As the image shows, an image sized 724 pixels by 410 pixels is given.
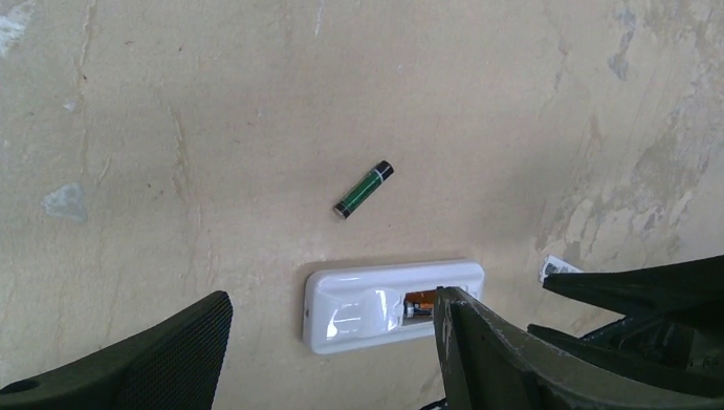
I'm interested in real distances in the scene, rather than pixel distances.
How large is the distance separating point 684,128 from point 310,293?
437 millimetres

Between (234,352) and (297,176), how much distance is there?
0.10m

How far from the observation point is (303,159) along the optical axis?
0.25 metres

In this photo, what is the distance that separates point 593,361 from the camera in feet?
0.68

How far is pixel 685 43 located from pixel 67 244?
1.759 feet

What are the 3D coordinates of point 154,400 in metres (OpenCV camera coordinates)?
(-0.039, 0.037, 0.083)

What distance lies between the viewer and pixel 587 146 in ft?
1.25

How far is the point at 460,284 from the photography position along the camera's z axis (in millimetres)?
300

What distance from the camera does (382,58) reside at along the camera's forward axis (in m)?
0.27

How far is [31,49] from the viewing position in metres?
0.18

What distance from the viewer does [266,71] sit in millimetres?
234

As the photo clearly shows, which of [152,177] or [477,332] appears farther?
[152,177]

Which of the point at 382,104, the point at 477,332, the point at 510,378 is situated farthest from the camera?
the point at 382,104

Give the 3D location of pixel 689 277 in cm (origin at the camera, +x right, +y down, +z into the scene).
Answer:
(14.6, 3.2, 19.8)

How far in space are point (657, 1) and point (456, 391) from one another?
1.437ft

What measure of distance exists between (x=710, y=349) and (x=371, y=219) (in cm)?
18.5

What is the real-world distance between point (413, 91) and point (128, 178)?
6.66 inches

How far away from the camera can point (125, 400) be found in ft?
0.24

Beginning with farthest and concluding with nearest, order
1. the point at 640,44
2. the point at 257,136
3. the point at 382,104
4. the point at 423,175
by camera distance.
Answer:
the point at 640,44 → the point at 423,175 → the point at 382,104 → the point at 257,136

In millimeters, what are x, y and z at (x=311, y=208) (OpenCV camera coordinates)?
(-29, 2, 258)

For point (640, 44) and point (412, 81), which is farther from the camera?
point (640, 44)

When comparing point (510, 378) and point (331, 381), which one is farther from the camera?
point (331, 381)

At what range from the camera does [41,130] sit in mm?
189
